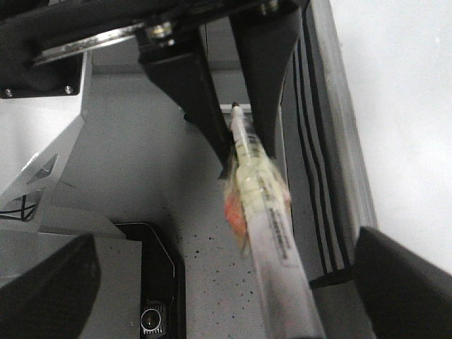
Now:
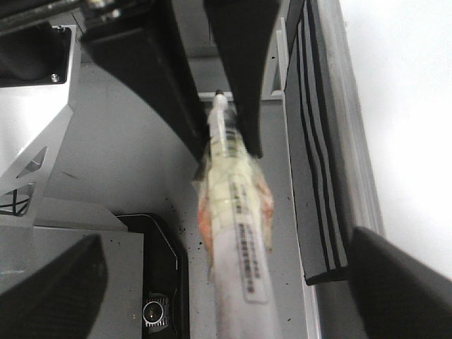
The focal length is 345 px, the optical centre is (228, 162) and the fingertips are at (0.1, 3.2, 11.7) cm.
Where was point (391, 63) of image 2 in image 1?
[382, 80]
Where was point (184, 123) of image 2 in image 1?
[215, 130]
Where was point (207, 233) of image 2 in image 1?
[238, 219]
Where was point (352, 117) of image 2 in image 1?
[348, 128]
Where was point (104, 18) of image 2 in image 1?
[162, 45]
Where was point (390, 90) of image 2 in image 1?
[382, 104]
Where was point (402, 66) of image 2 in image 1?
[393, 82]
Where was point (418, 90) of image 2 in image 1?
[407, 103]
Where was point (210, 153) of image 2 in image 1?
[236, 154]
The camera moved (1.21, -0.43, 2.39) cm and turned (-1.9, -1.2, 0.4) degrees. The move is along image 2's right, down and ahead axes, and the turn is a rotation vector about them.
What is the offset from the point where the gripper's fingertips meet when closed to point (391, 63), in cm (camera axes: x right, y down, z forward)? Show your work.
In image 1: (382, 80)
Lens distortion: small
Corrected for the turn = (382, 80) rotated by (1.9, 1.2, -0.4) degrees = (391, 66)
Parallax in y = 66 − 63 = 3 px, too small to triangulate
Estimated depth ≈ 25.1 cm
Right of the camera ≈ 11.7 cm
Down from the camera ≈ -7.1 cm
From the fingertips = (right, down, depth) − fingertips = (11.7, -7.1, 25.1) − (0.1, 3.2, 11.7) = (11.6, -10.3, 13.4) cm
Between the fingers? no
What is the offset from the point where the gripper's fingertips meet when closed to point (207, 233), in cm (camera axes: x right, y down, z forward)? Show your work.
In image 1: (238, 219)
Lens distortion: small
Corrected for the turn = (238, 219) rotated by (1.9, 1.2, -0.4) degrees = (246, 207)
Parallax in x = 246 − 207 = 39 px
Pixels from centre = 246 − 228 = 18 px
Depth = (focal length × move right − pixels from centre × move ahead) ÷ parallax = (345 × 1.21 − 18 × 2.39) ÷ 39 = (417.45 − 43.02) ÷ 39 = 374.43 ÷ 39 = 9.6 cm
Right of the camera = (x − centre x) × depth ÷ focal length = (207 − 228) × 9.6 ÷ 345 = -0.6 cm
Down from the camera = (y − centre y) × depth ÷ focal length = (233 − 162) × 9.6 ÷ 345 = 2.0 cm
From the fingertips = (right, down, depth) − fingertips = (-0.6, 2.0, 9.6) − (0.1, 3.2, 11.7) = (-0.7, -1.2, -2.1) cm
Between the fingers? no
